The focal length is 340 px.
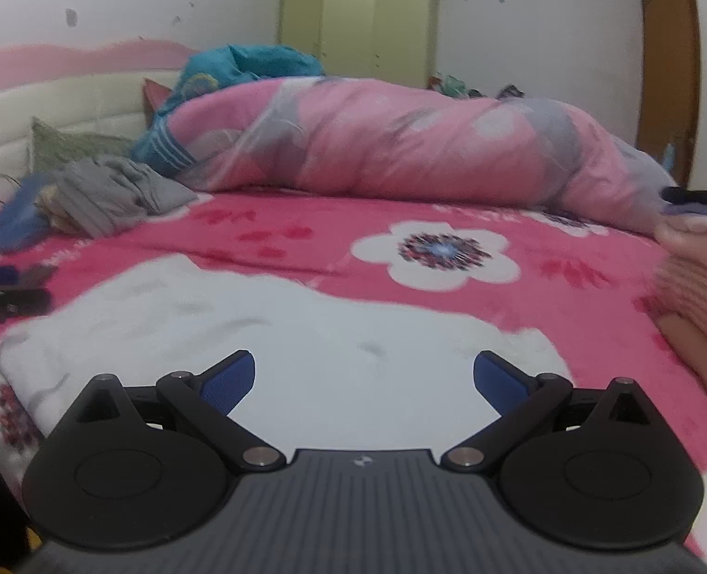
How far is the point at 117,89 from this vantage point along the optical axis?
100.5 cm

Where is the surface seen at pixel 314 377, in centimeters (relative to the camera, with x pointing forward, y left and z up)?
(24.8, 2.9, -6.6)

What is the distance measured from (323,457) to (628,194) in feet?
3.02

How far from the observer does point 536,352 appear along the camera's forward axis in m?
0.27

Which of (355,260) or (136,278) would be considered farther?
(355,260)

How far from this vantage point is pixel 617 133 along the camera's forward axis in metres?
1.83

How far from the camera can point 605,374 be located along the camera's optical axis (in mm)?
272

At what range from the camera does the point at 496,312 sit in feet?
1.24

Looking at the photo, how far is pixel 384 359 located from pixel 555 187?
67.2 centimetres

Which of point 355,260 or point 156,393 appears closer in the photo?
point 156,393

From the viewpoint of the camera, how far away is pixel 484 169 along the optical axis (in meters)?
0.65

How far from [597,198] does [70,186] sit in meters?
1.13

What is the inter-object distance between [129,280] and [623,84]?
2962mm

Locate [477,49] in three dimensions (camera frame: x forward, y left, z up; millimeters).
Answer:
(1956, -890, 1696)

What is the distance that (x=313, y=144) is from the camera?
67.1 cm

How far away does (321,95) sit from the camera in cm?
68.3

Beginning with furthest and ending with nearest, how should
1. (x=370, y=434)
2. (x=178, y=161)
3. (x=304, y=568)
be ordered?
(x=178, y=161), (x=370, y=434), (x=304, y=568)

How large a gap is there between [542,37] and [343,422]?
2755 mm

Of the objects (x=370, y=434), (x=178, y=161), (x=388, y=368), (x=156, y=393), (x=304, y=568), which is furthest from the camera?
(x=178, y=161)

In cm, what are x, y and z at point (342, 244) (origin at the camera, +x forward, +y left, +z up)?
(52.9, 1.7, 6.5)

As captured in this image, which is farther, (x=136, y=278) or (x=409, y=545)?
(x=136, y=278)

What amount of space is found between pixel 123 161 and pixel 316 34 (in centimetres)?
191.7

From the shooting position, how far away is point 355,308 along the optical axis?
0.34 m
